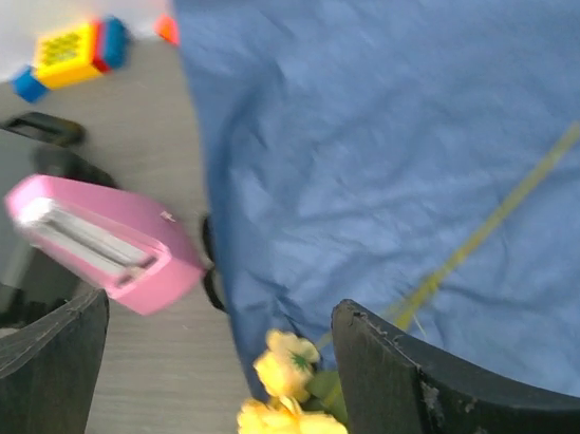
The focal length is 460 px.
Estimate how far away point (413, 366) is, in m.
0.09
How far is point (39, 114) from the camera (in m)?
0.66
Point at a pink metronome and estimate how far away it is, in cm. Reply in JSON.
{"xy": [100, 227], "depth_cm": 40.5}
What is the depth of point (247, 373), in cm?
44.3
